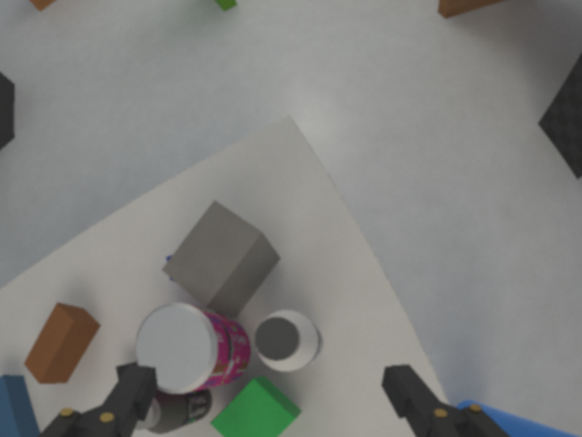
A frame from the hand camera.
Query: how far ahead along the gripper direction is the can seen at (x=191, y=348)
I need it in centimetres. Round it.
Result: The can seen at (x=191, y=348): 12 centimetres.
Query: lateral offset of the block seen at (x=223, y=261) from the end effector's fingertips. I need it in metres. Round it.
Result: From here, 0.03 metres to the left.
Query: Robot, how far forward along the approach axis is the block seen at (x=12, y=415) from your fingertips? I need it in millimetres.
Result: About 191 millimetres.
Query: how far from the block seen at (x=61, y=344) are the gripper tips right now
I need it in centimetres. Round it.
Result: My estimate: 33 centimetres.
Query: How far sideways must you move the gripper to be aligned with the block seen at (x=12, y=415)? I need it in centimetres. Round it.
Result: Something like 32 centimetres to the left.
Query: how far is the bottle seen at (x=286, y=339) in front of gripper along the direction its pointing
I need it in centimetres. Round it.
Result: Still 9 centimetres.
